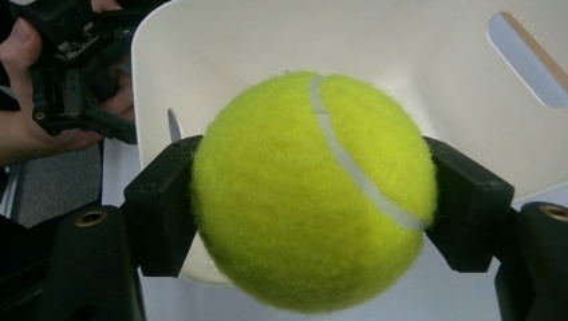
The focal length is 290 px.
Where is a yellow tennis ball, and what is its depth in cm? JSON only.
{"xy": [312, 187], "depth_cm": 6.4}
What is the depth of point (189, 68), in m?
0.226
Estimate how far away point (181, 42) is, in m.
0.212
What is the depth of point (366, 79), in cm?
30.7
